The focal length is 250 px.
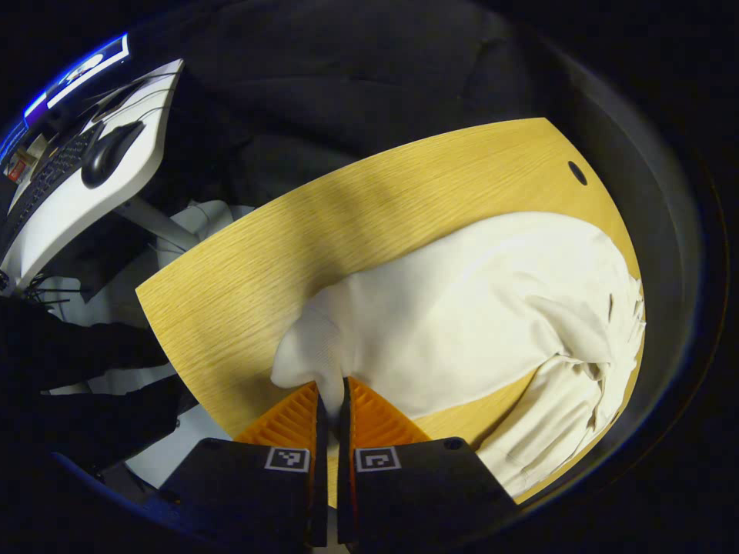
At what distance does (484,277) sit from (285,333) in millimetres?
153

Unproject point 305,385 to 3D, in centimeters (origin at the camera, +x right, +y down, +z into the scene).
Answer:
(-3.5, 7.1, 12.5)

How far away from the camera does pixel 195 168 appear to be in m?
0.668

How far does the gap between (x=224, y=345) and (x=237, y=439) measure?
0.091m

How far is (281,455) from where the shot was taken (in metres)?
0.056

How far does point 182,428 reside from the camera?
25.84 inches

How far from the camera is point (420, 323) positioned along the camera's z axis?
6.45 inches

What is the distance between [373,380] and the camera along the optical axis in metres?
0.154

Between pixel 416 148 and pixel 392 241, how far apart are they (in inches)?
4.43

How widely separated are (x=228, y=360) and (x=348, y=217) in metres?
0.145

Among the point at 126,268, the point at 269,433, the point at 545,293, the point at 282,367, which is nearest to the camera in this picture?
the point at 269,433

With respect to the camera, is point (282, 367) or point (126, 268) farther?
point (126, 268)

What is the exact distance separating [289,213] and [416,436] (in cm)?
17.2

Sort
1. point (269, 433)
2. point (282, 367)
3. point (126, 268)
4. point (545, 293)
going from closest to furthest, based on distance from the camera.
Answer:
point (269, 433) → point (282, 367) → point (545, 293) → point (126, 268)

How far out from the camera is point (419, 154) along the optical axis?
0.199 m

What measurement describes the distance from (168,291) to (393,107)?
72.6 cm

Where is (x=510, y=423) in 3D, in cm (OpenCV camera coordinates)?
(14.5, 15.8, 17.0)

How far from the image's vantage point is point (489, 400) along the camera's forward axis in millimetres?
179

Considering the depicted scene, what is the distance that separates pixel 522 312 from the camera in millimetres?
181

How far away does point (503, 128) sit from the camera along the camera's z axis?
252 mm

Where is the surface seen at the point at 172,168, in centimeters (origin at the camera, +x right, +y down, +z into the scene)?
(-67.0, -44.7, 57.3)

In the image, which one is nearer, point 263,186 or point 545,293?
point 545,293
